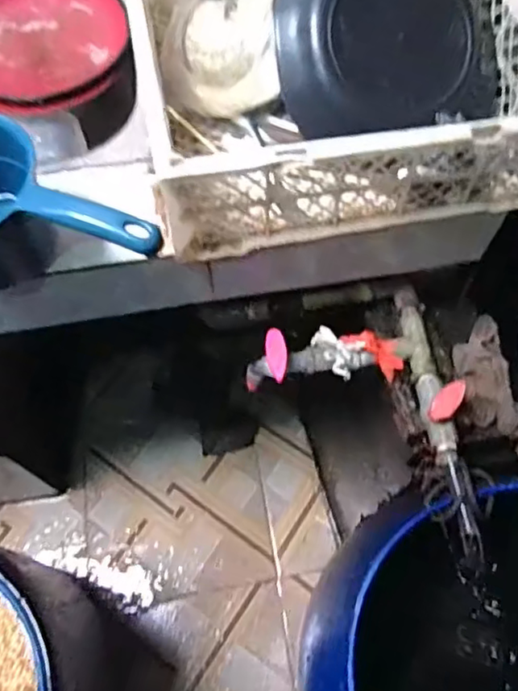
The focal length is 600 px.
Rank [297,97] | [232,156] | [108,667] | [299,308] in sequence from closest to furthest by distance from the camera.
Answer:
[232,156], [297,97], [299,308], [108,667]

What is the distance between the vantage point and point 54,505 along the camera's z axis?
1.389m

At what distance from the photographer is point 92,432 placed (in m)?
1.427

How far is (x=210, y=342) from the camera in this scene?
4.785 ft

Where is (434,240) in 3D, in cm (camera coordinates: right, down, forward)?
(21.0, -12.7, 70.5)

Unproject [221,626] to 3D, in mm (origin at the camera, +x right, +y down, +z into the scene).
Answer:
(-76, 580, 1293)

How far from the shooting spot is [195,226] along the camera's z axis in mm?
589

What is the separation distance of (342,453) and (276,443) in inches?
6.28

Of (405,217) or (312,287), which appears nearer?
(405,217)

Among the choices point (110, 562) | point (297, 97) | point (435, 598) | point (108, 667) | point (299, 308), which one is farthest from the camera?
point (110, 562)

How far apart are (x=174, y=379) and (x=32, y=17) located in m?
0.876

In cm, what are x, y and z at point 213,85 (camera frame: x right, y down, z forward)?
(-4.9, -28.3, 63.2)

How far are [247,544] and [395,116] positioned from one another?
1034 millimetres

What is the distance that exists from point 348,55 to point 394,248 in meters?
0.230

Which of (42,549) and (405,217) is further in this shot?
(42,549)

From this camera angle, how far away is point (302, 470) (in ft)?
4.689

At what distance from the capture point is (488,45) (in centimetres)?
64.4

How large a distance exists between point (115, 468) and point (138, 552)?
0.630 ft

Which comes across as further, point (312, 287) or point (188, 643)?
point (188, 643)

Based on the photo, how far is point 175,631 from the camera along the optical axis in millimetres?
1289

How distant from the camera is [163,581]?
1333 mm

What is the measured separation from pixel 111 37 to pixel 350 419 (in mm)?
969

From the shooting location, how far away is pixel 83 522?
138.5 centimetres
